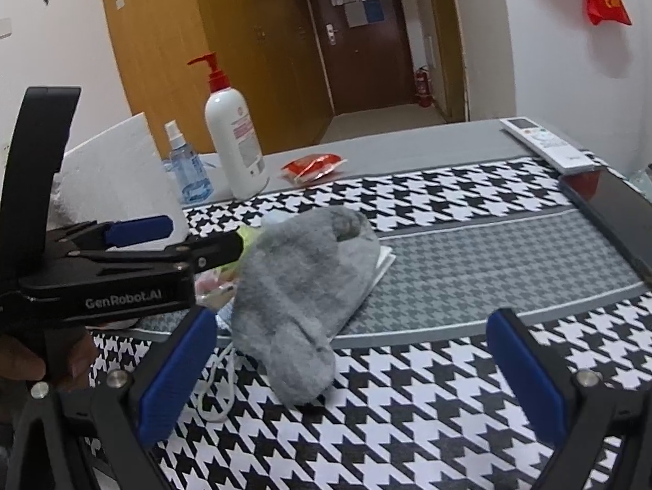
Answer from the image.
the grey sock located at (308, 290) width, estimated (inches)	3
camera-to-spray bottle located at (187, 173) distance (inches)	17
